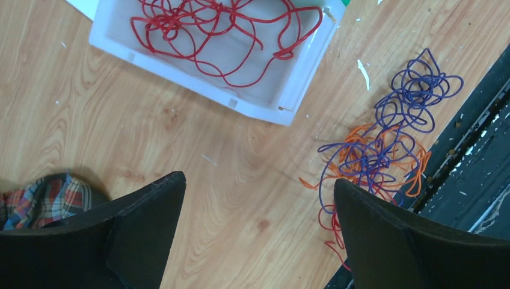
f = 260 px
Q1. Check whether the plaid shirt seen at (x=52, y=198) sits less than 20cm away from the jaw tips. Write 1 for yes and 0 for no.
A1. 0

